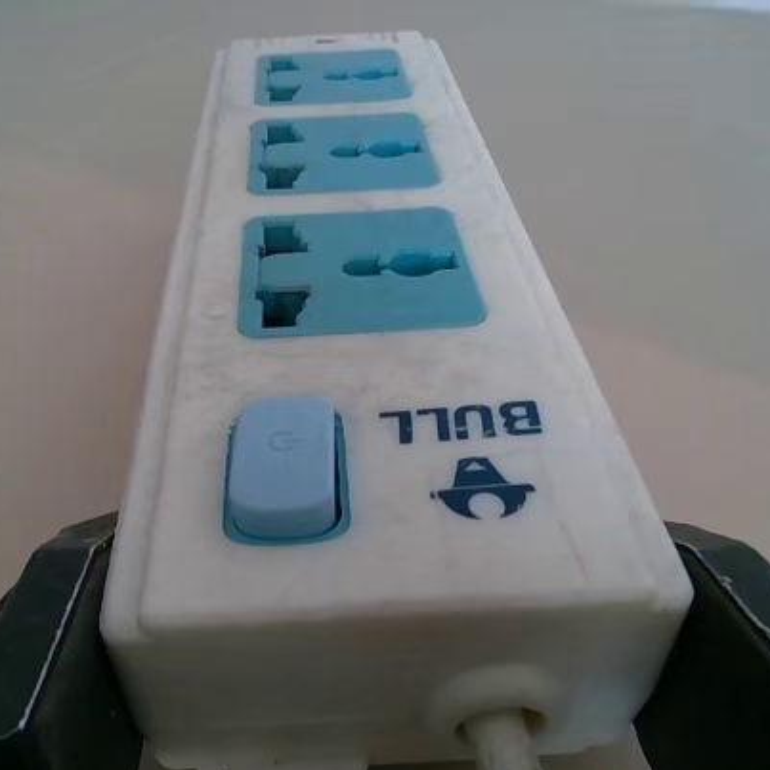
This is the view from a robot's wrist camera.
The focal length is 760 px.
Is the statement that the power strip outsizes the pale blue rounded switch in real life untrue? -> no
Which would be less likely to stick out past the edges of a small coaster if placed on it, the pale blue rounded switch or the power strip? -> the pale blue rounded switch
